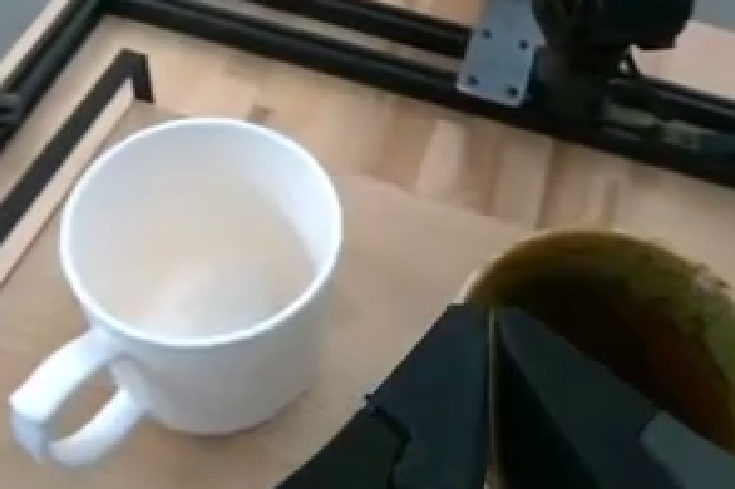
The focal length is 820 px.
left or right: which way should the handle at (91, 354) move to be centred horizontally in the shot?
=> right
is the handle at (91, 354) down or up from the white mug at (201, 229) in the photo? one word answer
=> down
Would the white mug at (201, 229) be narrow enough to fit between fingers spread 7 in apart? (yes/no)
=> yes
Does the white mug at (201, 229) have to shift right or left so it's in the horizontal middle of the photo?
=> right
